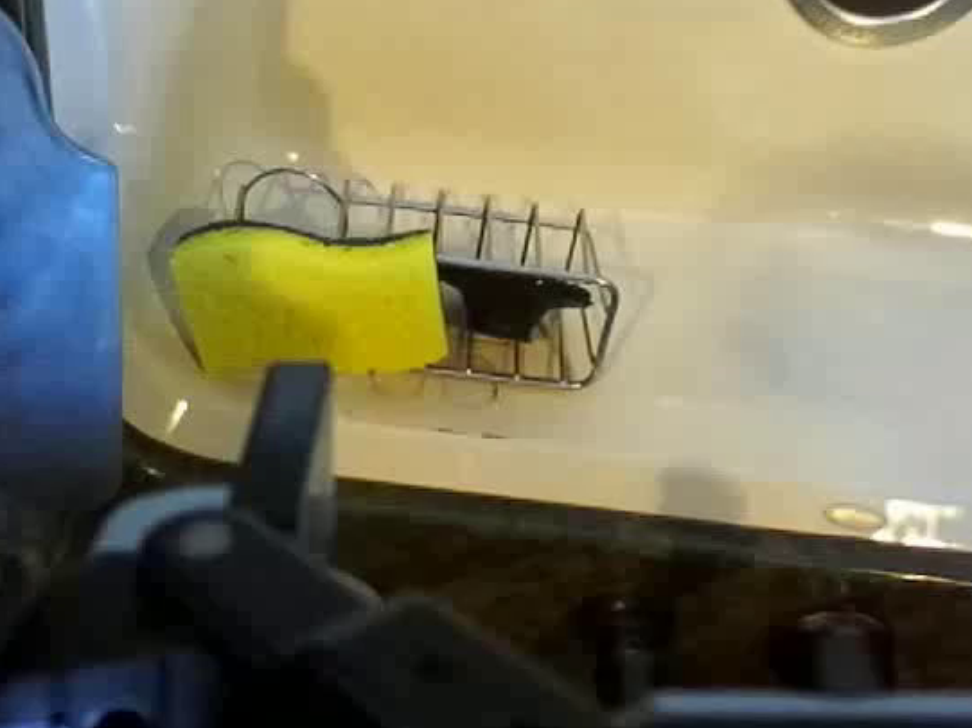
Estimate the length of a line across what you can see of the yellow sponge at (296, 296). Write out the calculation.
Actual span ~ 11.7 cm
Opposite edges: (179, 298), (439, 295)
Span in pixels = sqrt((439 - 179)**2 + (298 - 295)**2) = 260 px
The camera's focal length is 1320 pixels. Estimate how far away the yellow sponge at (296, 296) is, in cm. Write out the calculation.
Distance = focal length * actual span / span in pixels = 1320 * 11.7 / 260 = 59.4 cm
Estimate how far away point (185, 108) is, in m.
0.623
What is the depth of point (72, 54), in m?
0.484
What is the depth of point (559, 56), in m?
0.697
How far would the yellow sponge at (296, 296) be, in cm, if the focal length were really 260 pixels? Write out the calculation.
Distance = focal length * actual span / span in pixels = 260 * 11.7 / 260 = 11.7 cm
